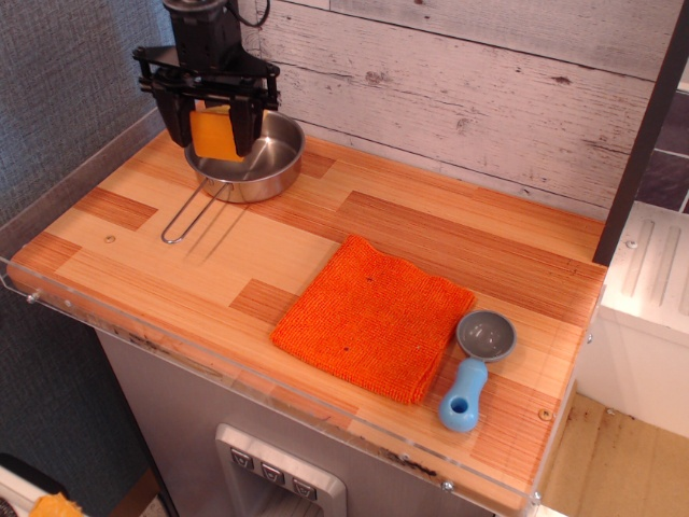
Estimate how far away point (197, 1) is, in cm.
39.8
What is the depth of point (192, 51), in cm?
42.3
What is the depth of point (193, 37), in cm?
41.5
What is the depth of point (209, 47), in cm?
41.8
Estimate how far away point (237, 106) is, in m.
0.441
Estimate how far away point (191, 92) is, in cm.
45.4
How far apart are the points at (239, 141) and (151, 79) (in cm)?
7.4
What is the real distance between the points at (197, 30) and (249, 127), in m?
0.072
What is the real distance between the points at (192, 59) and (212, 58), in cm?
1.5
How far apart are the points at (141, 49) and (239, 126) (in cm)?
8.5
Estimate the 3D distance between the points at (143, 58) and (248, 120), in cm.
8.1
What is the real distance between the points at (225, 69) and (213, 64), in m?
0.009
